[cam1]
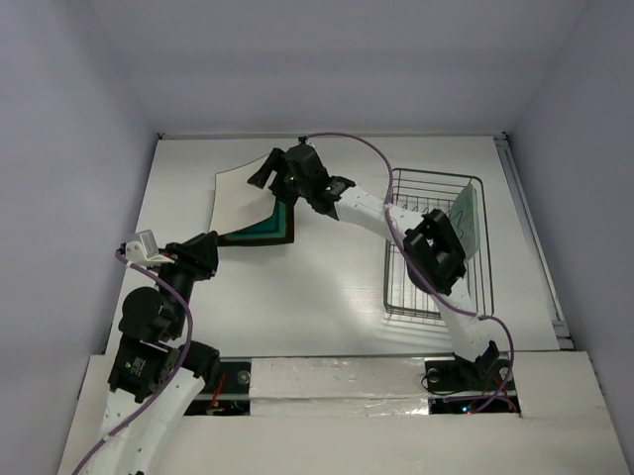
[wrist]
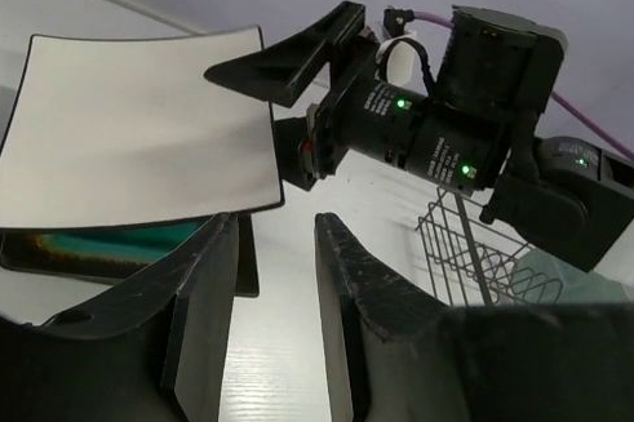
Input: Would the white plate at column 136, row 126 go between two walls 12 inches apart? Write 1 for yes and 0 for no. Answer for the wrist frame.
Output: 1
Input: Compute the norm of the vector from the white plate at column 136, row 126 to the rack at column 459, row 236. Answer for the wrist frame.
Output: 20.4 inches.
